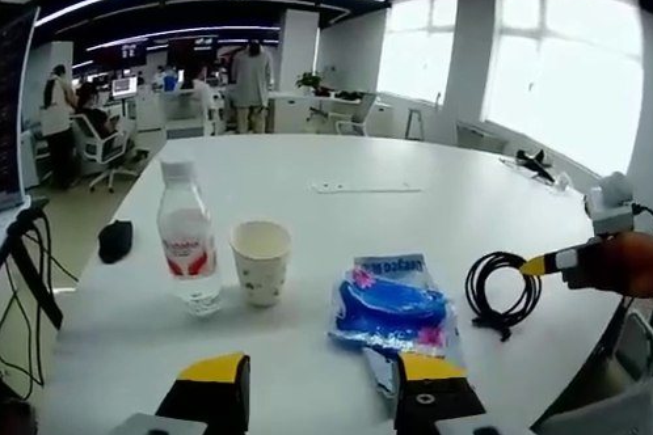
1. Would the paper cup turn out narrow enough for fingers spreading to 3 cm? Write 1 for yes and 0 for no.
0
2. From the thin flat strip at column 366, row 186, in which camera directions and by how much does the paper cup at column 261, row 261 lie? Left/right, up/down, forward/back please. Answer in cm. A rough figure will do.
17 cm to the left, then 14 cm down, then 40 cm back
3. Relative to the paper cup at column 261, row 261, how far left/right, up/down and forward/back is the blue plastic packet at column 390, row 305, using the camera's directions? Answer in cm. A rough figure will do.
14 cm to the right, then 6 cm down, then 4 cm forward
